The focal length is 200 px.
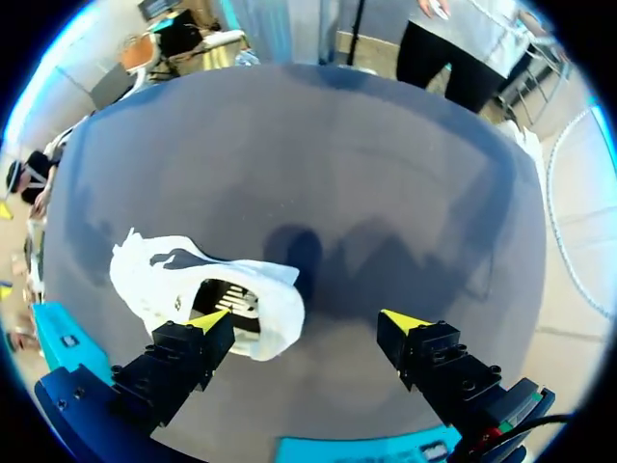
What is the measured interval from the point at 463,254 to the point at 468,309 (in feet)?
0.292

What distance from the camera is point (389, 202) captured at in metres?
0.248

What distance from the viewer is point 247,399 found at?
0.219m

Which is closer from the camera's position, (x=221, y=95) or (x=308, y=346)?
(x=308, y=346)

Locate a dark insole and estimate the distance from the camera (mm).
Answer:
(230, 304), 201 mm

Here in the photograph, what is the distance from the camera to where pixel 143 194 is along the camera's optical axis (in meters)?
0.255

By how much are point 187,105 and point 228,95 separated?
8.4cm

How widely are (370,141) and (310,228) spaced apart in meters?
0.152

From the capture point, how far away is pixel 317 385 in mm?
222

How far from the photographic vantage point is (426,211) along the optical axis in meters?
0.246

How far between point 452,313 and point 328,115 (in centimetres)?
34.7

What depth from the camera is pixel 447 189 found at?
24.9cm

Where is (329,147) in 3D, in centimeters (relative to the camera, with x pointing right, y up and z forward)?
(3.0, 12.1, 25.6)

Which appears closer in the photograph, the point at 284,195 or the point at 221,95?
the point at 284,195

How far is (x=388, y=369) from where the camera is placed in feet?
0.729

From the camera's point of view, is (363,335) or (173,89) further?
(173,89)

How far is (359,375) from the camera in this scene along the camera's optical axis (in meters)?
0.223

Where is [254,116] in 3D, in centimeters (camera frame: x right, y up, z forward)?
(-7.8, 18.2, 26.4)
